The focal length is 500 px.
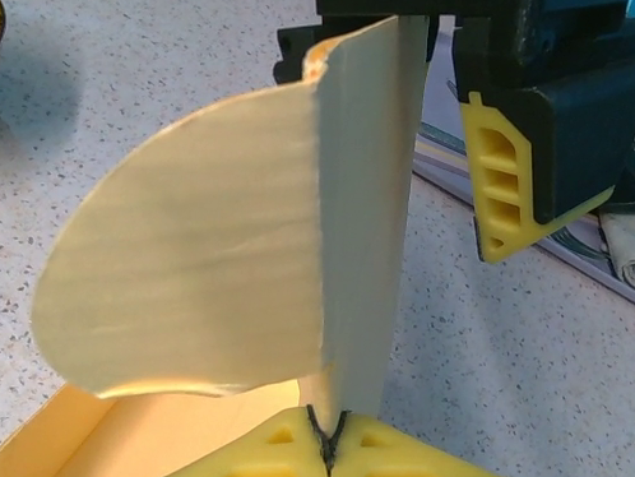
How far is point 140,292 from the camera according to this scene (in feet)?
0.225

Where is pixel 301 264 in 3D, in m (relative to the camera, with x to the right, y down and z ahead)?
(-0.002, 0.003, 0.066)

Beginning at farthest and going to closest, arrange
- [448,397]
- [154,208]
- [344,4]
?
[448,397] → [344,4] → [154,208]

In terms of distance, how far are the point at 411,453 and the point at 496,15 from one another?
0.090 meters

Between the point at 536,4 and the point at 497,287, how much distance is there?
0.279m

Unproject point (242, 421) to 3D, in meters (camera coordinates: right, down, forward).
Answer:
(-0.035, 0.086, 0.232)

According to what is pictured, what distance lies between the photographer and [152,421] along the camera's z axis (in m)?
0.226

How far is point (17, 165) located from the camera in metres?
0.289

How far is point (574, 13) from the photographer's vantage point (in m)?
0.117

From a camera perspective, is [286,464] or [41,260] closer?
[286,464]

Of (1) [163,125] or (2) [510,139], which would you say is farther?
(1) [163,125]

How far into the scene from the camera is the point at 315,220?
0.064 metres

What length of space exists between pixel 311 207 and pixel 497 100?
0.246ft

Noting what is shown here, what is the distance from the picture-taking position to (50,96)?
327 millimetres

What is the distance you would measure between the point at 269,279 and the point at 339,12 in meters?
0.103

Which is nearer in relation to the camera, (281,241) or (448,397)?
(281,241)

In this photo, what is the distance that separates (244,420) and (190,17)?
340mm

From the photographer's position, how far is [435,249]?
356 millimetres

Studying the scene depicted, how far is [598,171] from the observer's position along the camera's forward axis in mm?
133

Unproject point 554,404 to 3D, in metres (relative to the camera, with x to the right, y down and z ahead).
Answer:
(0.150, 0.106, 0.309)

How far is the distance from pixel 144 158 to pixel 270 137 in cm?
1.6

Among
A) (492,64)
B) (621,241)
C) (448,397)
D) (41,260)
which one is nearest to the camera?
(492,64)

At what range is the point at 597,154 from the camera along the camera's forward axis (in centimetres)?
12.9
